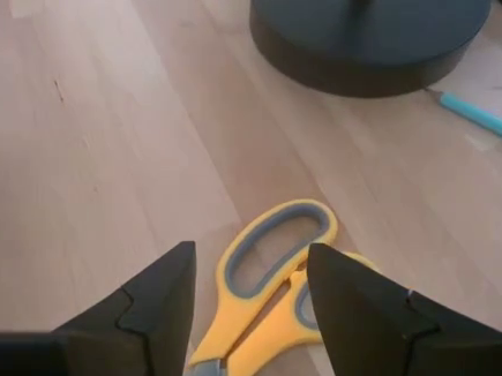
If the image is read out row by row starting from the top, is the thin blue stick located at (x=478, y=115) reached after the scissors located at (x=222, y=365)?
A) no
B) yes
A) no
If the picture loses rows of pixels from its bottom, does the thin blue stick located at (x=478, y=115) outlast the scissors located at (x=222, y=365)?
A) yes
B) no
A) yes
Ignoring the half of the frame that the thin blue stick located at (x=478, y=115) is missing from, which half remains to look at, right or left?
A) right
B) left
A) right
Keeping the thin blue stick located at (x=478, y=115) visible while masking the scissors located at (x=222, y=365), from which side of the image should a card slide in: left or right?
A) right
B) left
B) left
